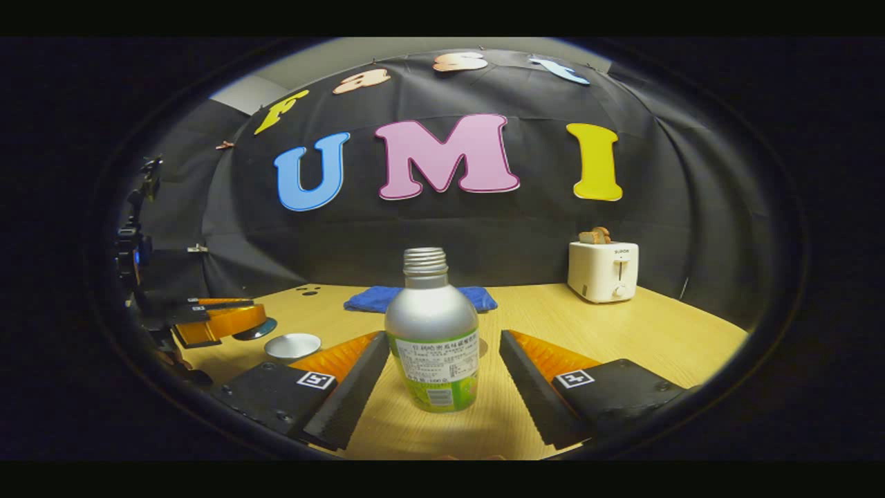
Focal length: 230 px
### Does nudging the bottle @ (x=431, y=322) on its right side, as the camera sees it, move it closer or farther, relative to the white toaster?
farther

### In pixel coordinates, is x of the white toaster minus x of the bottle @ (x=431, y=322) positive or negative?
positive

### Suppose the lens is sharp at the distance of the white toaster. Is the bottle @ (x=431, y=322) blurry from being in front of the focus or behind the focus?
in front of the focus

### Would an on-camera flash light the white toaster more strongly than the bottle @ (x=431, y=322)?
no

